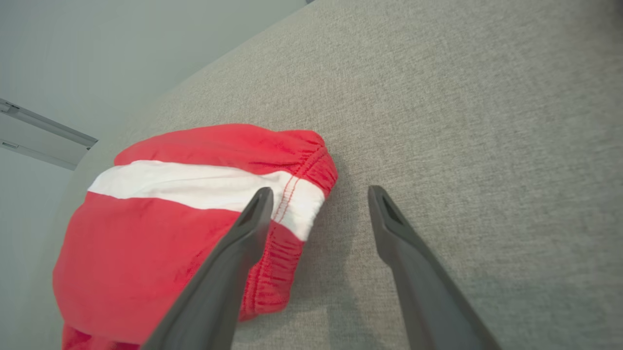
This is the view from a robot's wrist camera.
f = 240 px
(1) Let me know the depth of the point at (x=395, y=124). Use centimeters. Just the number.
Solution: 13.8
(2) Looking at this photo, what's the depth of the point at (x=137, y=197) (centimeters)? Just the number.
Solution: 16.8
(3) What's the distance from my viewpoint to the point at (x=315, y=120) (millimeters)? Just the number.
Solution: 170
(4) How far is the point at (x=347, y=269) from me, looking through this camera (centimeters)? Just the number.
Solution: 12.3
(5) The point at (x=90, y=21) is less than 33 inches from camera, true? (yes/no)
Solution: yes
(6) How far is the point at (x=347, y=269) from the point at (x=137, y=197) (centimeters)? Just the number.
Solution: 15.2
